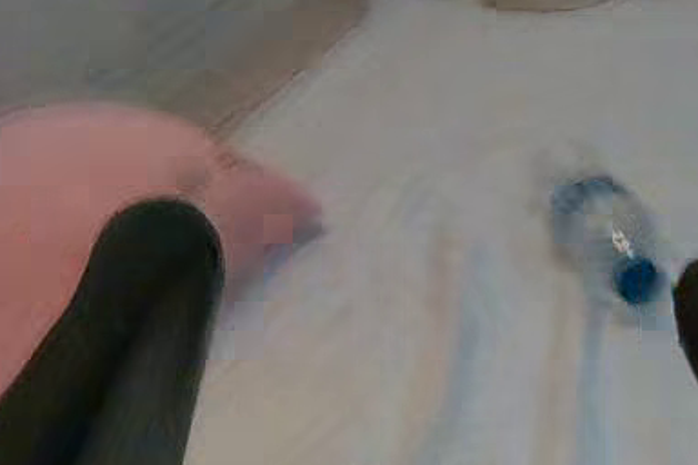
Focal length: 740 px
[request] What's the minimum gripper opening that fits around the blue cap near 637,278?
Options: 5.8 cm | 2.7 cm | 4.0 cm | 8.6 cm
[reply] 2.7 cm
